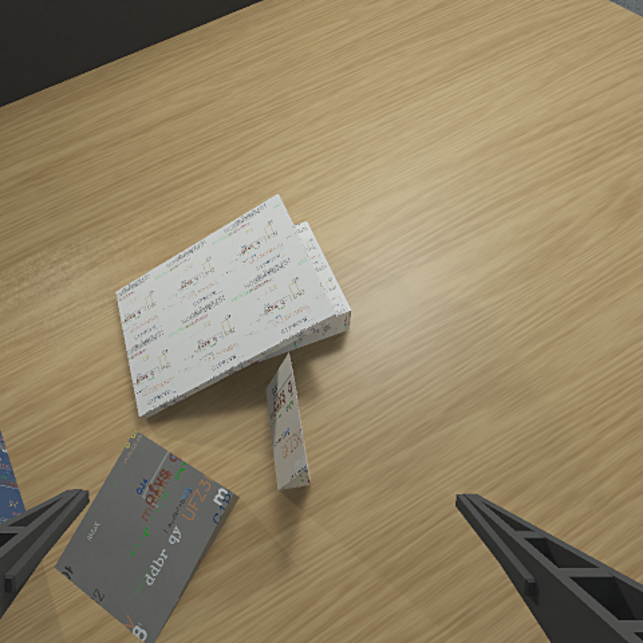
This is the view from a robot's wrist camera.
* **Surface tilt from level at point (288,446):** 69 degrees
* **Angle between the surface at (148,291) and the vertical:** 72 degrees
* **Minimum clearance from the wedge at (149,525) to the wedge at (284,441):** 0.035m
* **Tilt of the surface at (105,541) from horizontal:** 12 degrees
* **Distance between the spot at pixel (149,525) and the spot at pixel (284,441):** 0.137m
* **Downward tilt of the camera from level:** 62 degrees
